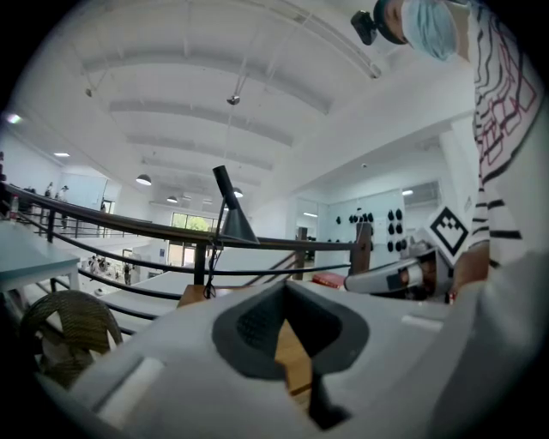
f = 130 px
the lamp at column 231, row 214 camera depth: 0.5 m.
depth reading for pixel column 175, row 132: 2.8 m.
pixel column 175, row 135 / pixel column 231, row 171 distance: 2.3 m.
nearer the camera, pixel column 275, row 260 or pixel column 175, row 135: Pixel column 275, row 260.
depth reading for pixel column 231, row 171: 4.7 m.
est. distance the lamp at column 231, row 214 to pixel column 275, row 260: 2.1 m.
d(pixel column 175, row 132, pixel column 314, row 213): 5.2 m.
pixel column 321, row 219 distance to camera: 4.4 m.
